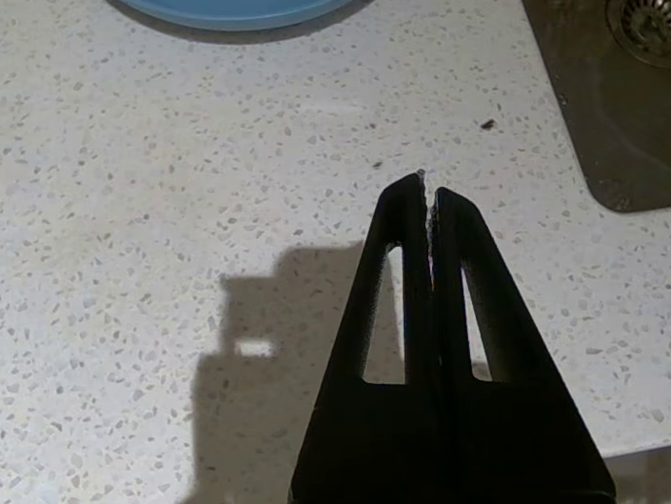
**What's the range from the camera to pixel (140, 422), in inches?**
Approximately 9.5 in

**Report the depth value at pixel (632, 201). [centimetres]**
Approximately 27.6 cm

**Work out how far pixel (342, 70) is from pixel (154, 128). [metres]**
Approximately 0.093 m

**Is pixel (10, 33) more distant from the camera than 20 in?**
Nope

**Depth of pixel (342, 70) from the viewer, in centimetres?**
Approximately 30.0 cm

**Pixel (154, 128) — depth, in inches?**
Approximately 11.3 in

